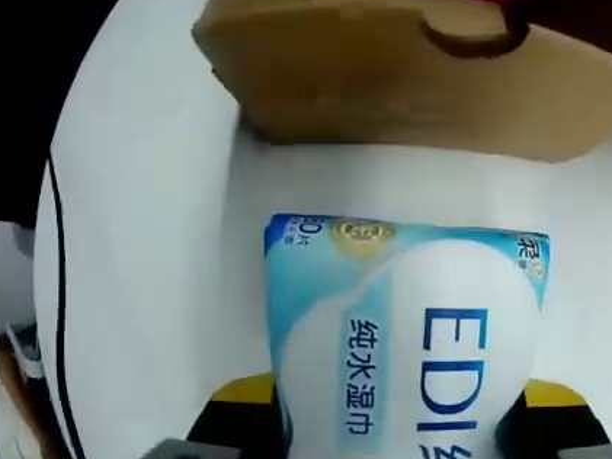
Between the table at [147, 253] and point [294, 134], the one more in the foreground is point [294, 134].
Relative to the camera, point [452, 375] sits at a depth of 2.5 inches.
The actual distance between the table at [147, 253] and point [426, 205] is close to 6.3 inches.
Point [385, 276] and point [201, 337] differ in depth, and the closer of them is point [385, 276].
